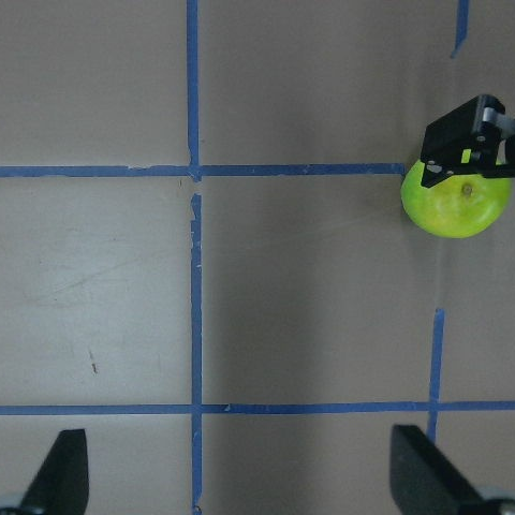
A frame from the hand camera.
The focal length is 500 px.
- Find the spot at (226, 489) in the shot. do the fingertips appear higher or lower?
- higher
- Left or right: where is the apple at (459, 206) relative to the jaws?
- right
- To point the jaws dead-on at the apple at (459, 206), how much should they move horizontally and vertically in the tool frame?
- right 7.8 inches and up 2.8 inches
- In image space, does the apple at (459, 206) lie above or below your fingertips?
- above
